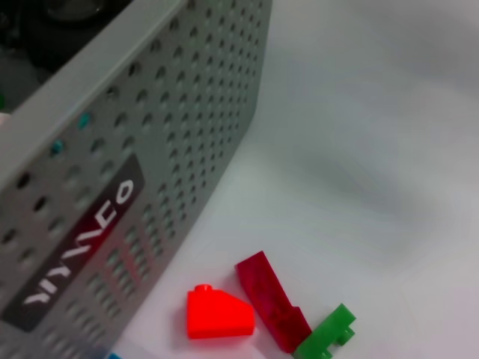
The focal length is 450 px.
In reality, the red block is 2.2 centimeters wide.
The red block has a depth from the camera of 21.4 centimeters.
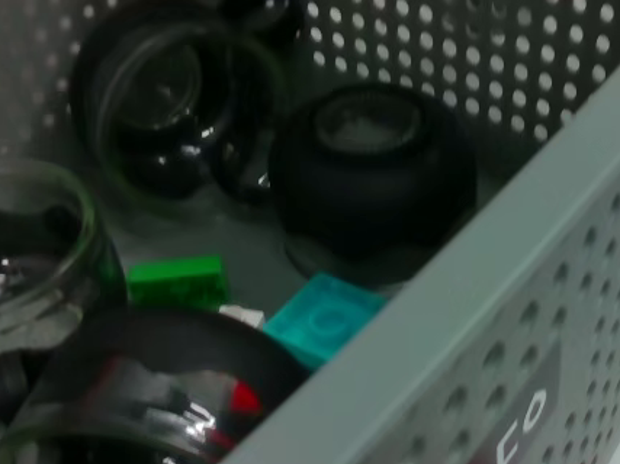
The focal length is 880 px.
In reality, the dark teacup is 7.1 centimeters wide.
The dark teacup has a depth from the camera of 29.1 centimeters.
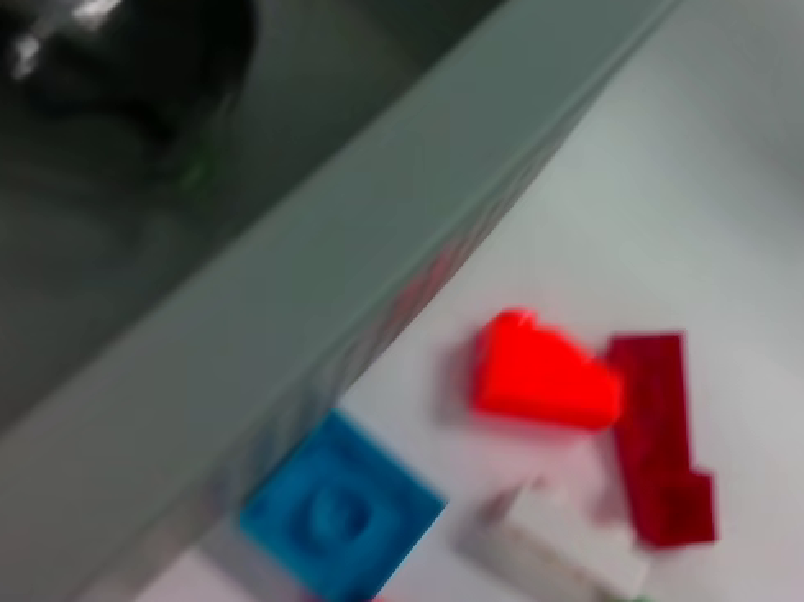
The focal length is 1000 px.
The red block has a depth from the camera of 22.2 centimeters.
